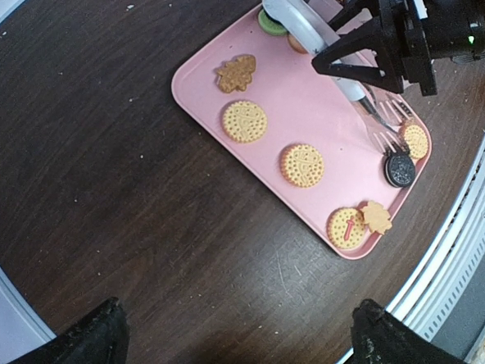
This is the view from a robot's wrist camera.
A curtain drawn across the picture starting from the left side would cover which first, the black cookie at x=400, y=169 or the green cookie at x=269, y=25? Return JSON.
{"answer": "the green cookie"}
If the aim is to nudge the green cookie at x=269, y=25 so it ends up nearer the black cookie at x=400, y=169, should the gripper contact the green cookie at x=269, y=25 on its left or right side from the camera's perspective? Return JSON.
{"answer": "left"}
